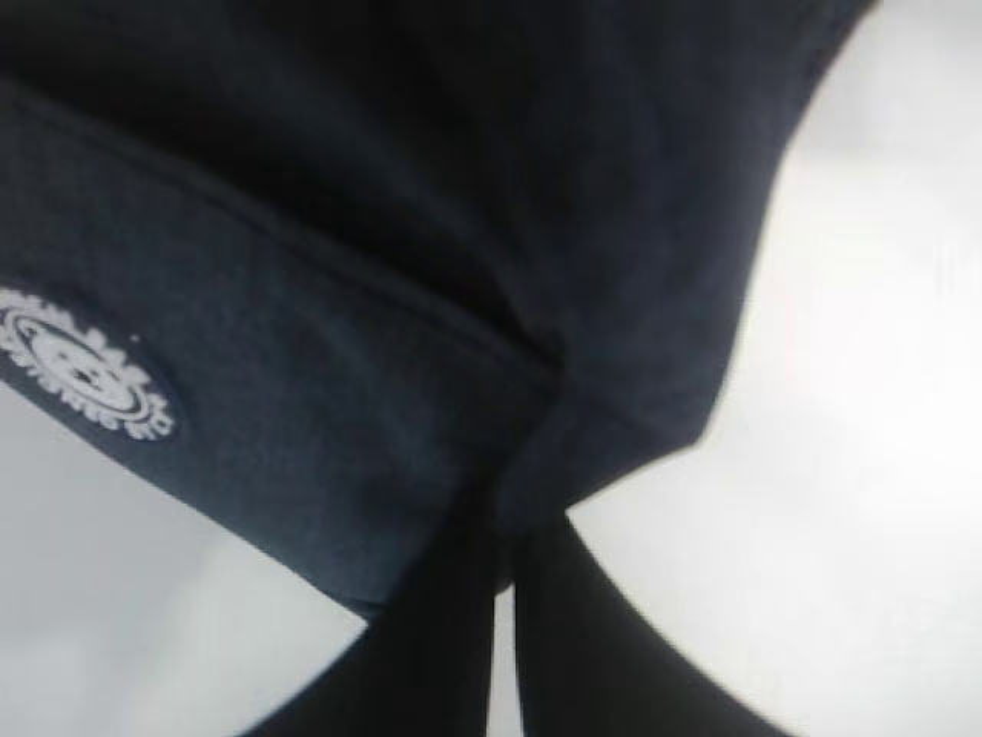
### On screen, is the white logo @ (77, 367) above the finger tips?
Yes.

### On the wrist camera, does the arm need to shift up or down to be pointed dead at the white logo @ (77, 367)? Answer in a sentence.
Move the hand up.

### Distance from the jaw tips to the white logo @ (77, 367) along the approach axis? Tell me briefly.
Estimated 9 mm.

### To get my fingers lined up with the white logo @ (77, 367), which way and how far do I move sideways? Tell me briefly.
From here, 67 mm to the left.

